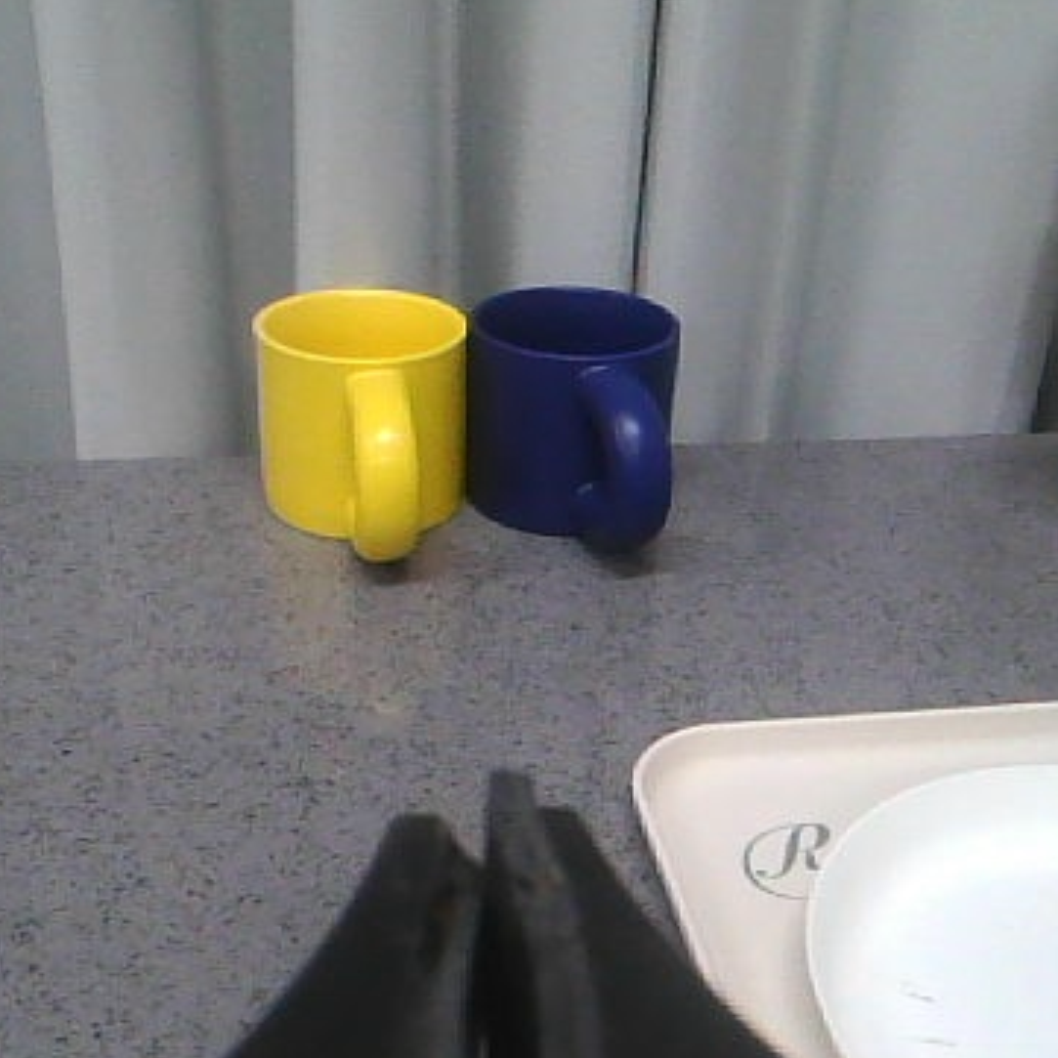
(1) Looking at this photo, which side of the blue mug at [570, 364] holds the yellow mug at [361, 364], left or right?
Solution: Left.
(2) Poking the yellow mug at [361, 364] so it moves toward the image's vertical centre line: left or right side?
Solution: Left.
